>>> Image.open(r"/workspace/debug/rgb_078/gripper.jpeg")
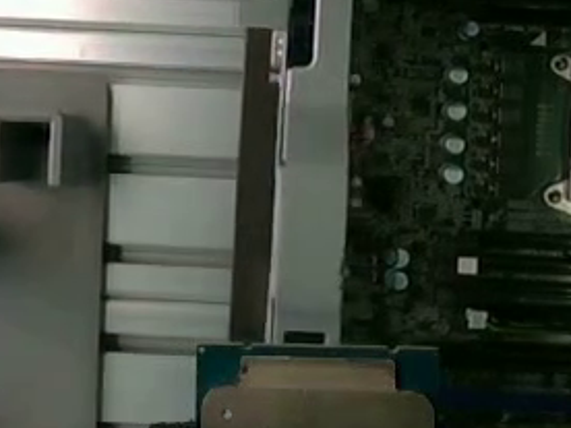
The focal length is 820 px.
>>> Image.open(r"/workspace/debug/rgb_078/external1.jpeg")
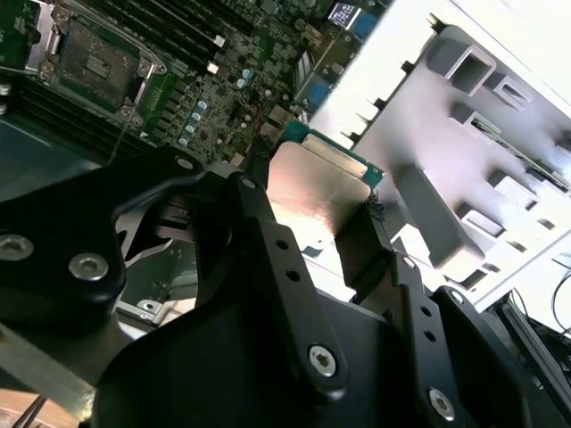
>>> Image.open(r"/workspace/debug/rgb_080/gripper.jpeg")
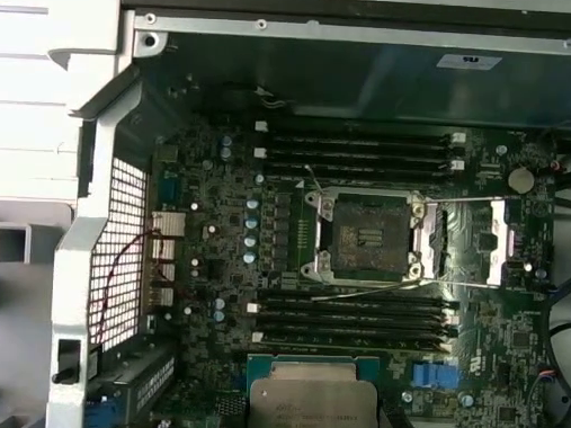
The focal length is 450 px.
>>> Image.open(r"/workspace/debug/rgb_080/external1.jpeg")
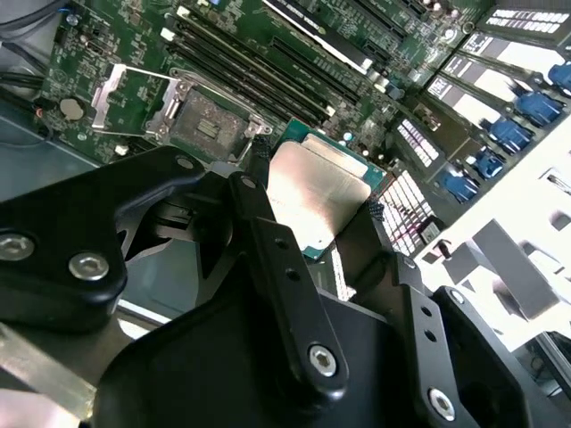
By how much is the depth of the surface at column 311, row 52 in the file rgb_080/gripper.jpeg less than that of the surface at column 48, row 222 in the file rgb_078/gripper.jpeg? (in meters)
0.136 m
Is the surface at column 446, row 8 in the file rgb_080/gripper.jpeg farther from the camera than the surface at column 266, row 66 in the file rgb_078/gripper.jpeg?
no
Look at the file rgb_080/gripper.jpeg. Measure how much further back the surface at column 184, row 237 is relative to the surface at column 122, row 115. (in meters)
around 0.127 m
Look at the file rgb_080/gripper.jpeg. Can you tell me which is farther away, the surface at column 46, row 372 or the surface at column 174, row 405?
the surface at column 46, row 372
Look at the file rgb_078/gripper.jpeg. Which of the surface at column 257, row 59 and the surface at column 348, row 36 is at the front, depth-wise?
the surface at column 348, row 36
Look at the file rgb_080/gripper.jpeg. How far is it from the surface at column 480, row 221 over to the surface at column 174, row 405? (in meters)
around 0.262 m
